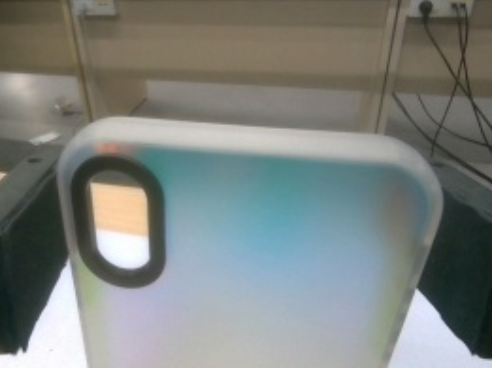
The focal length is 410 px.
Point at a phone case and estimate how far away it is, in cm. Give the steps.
Location: (295, 212)
Endpoints: (68, 242), (430, 242)
Apparent size = 430 − 68 = 362 px
True size ≈ 6.6 cm
Depth = focal length × true size / apparent size = 410 × 6.6 / 362 = 7.5 cm
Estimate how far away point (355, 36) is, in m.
1.404
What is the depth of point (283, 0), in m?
1.403
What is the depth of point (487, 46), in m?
1.287
